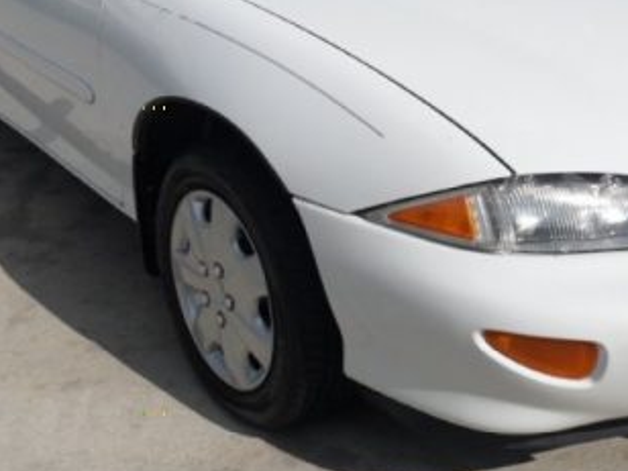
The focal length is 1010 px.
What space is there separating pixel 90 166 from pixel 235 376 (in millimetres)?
864

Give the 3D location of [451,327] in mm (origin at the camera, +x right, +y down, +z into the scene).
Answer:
(264, 175, 1918)

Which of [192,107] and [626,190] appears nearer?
[626,190]

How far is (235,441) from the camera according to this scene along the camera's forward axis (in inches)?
100

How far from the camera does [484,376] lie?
6.41ft

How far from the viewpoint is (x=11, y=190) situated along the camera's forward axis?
4.02 m

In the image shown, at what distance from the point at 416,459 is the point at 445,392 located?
0.51m

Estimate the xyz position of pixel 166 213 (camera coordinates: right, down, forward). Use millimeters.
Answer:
(-381, -60, 2643)

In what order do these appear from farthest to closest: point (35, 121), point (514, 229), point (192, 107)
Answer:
point (35, 121) → point (192, 107) → point (514, 229)

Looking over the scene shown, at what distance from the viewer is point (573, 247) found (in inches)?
75.5

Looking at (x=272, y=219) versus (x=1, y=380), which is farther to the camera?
(x=1, y=380)

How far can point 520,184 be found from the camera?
1.92m

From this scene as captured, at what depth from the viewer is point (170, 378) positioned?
2818 mm

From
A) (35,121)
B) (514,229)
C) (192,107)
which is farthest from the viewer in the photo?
(35,121)

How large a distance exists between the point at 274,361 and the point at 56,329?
3.18 ft

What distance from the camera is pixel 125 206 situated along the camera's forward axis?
9.42 feet

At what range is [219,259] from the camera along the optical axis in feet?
8.13

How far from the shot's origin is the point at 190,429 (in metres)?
2.60

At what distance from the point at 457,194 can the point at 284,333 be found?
56 centimetres

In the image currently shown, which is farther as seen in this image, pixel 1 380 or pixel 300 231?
pixel 1 380

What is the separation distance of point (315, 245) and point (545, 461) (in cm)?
86

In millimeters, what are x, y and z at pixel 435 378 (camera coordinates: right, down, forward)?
(243, 285, 2013)

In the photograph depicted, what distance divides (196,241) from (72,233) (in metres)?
1.23
